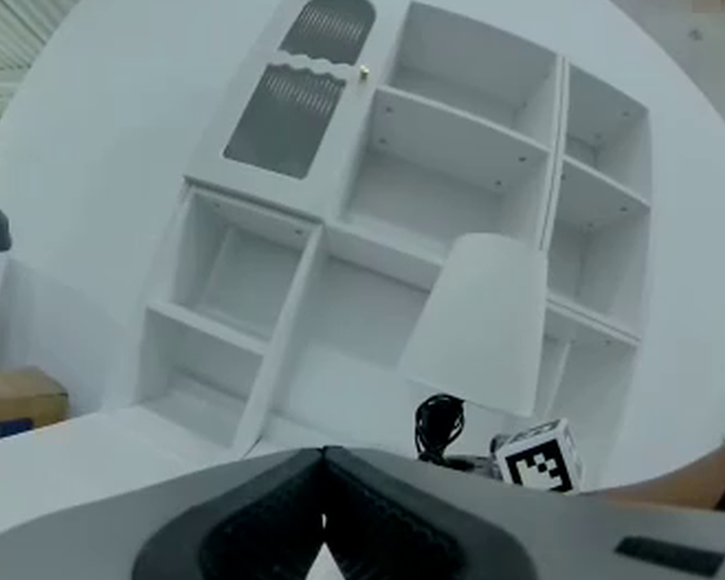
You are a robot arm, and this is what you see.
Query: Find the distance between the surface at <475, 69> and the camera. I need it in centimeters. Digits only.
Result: 82.9
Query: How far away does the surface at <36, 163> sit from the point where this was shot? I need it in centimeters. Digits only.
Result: 83.5
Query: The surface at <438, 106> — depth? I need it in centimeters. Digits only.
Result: 64.7
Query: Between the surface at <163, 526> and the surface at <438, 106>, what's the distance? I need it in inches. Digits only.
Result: 30.1
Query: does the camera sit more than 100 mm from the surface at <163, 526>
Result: no
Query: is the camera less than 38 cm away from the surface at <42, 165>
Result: no
